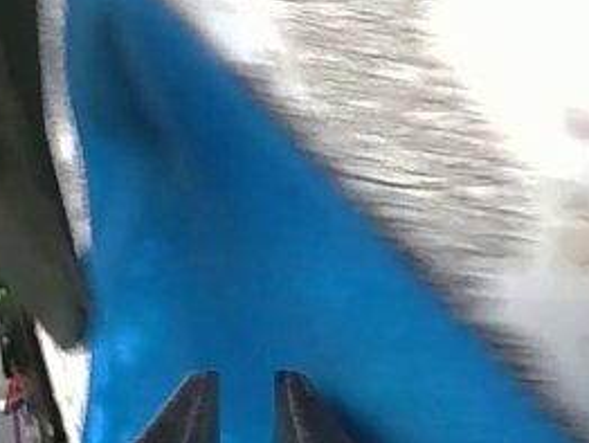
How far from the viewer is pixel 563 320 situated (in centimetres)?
10.5

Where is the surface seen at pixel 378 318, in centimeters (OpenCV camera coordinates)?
(1.3, 1.5, 13.6)

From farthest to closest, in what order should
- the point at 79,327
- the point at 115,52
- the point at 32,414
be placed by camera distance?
the point at 32,414 > the point at 115,52 > the point at 79,327

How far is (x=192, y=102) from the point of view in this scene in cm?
19.2

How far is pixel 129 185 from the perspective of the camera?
23.2cm

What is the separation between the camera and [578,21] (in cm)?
9.6

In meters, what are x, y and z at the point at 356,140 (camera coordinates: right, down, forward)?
(0.010, -0.013, 0.141)

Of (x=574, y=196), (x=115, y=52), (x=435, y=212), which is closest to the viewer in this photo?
(x=574, y=196)

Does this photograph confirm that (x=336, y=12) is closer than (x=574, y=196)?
No

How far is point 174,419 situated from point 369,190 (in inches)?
1.88

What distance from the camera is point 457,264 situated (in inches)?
4.78

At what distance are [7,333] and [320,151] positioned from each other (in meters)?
0.394

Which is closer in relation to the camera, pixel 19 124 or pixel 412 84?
pixel 412 84

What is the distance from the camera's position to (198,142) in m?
0.192

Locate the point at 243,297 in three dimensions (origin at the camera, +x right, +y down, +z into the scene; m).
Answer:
(-0.011, 0.016, 0.185)

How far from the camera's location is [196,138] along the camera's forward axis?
0.193 metres

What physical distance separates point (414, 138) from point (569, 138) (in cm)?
3.0

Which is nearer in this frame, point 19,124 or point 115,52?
point 19,124

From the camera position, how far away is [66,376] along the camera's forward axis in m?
0.404

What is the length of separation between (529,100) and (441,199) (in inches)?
0.87

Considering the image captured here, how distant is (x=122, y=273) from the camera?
9.77 inches

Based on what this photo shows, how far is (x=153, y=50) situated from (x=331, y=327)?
0.287 feet

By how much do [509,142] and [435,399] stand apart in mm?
38
